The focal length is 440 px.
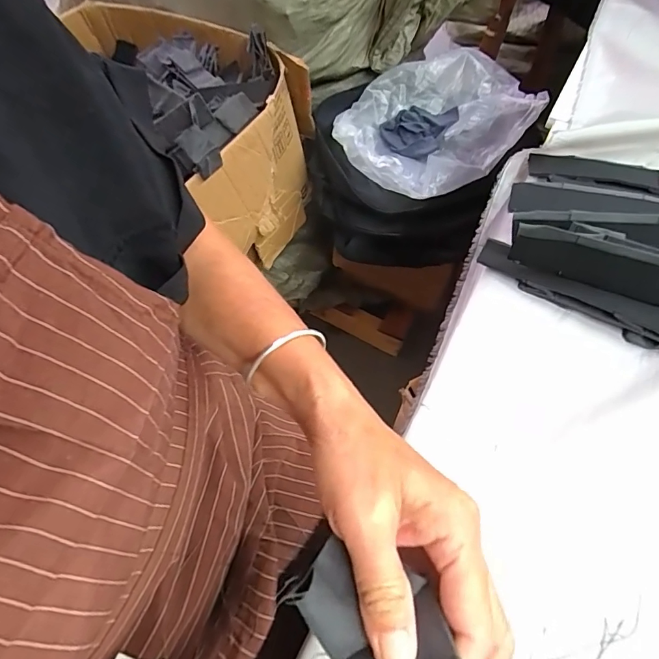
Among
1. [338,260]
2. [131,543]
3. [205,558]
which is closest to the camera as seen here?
[131,543]

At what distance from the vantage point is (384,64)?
105.9 cm

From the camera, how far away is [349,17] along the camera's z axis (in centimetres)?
97.9

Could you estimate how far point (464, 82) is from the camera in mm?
927

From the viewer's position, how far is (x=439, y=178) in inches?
32.16

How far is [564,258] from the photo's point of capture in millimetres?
391

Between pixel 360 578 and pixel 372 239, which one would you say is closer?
pixel 360 578

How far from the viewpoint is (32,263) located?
6.77 inches

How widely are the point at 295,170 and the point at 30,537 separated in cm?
88.1

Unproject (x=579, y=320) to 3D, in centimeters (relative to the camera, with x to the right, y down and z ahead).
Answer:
(23.8, -1.0, 40.1)

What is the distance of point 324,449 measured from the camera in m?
0.209

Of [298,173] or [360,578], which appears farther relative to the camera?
[298,173]

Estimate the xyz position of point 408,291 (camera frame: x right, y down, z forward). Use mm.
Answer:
(204, -100, 1105)

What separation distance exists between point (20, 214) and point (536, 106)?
89.9 cm

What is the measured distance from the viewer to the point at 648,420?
340 mm

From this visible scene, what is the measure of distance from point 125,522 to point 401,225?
2.408 feet

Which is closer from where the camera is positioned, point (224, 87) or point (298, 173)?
point (224, 87)

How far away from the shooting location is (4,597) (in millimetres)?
184

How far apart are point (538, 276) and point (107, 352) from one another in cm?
37.2

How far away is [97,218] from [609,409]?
15.13 inches

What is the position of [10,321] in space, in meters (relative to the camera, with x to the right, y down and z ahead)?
(-0.111, -0.004, 0.164)

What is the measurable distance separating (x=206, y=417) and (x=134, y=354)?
0.133m

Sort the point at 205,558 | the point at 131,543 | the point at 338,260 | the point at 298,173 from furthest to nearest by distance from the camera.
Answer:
the point at 338,260
the point at 298,173
the point at 205,558
the point at 131,543
